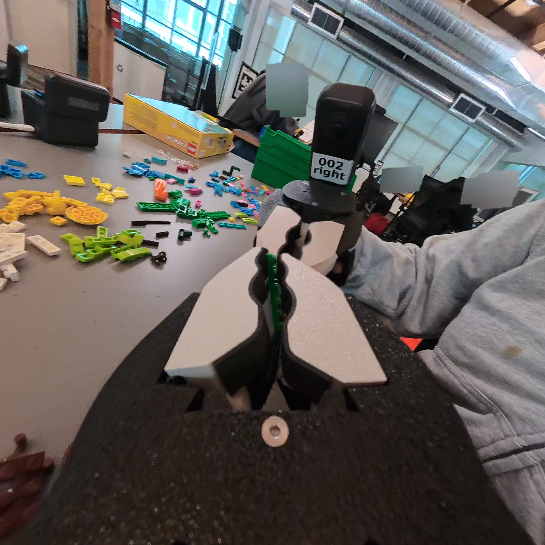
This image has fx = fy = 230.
If I'm looking through this camera, how far away is the yellow box located at (174, 127)?
53.2 cm
Judging by depth only, is the grey sleeve located at (442, 280) nearer to the viewer than the surface at (111, 346)?
No
Which has more distance from the camera: the surface at (509, 250) or the surface at (138, 134)?
The surface at (138, 134)
Find the depth of the surface at (390, 302).
31.7 cm
What depth would a depth sensor at the camera report for the surface at (466, 117)?
486.6 cm
Estimate depth: the surface at (138, 355).
6.9 cm
The surface at (288, 158) is how far from the camera?
61.3 cm
